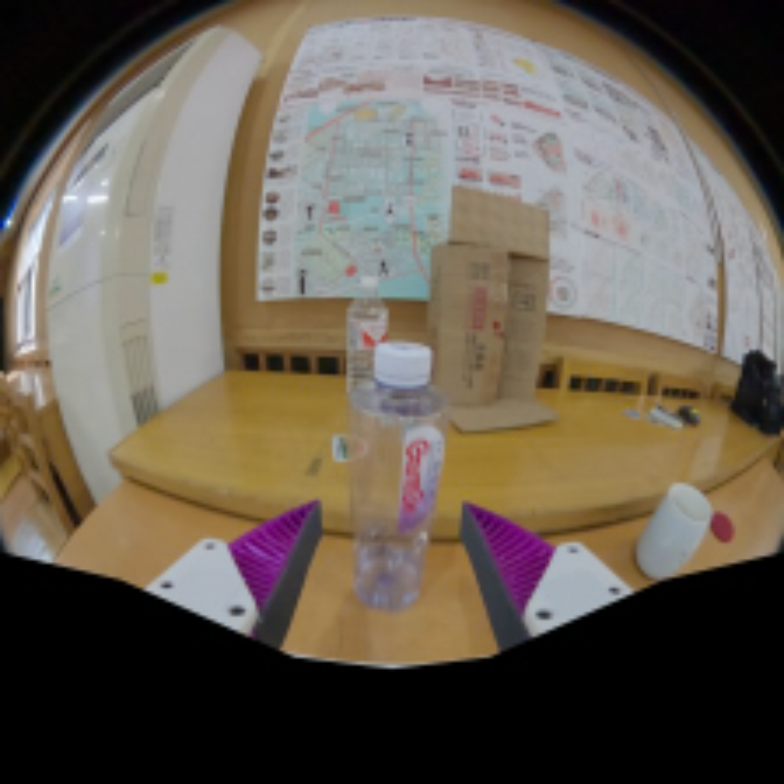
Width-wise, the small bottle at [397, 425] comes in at 5.4 centimetres.
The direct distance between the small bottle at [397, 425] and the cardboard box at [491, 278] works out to 41.5 centimetres.
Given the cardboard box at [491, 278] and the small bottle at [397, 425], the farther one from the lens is the cardboard box.
